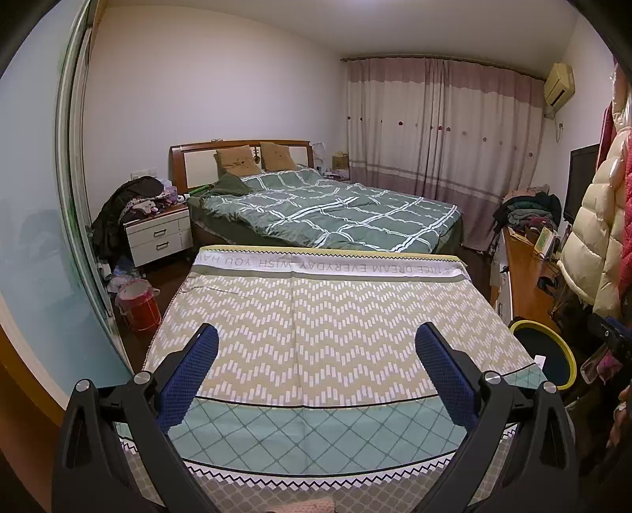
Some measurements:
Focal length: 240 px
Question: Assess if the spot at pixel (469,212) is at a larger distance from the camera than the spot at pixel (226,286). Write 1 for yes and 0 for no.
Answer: 1

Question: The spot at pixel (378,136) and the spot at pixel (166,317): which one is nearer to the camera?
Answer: the spot at pixel (166,317)

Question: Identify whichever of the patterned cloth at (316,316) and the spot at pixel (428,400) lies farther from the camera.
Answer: the patterned cloth at (316,316)

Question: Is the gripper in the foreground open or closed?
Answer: Open

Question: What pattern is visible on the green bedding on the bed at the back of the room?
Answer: The green bedding bears a pattern of crossing white lines.

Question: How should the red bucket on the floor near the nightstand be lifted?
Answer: Upright, by its handle or rim

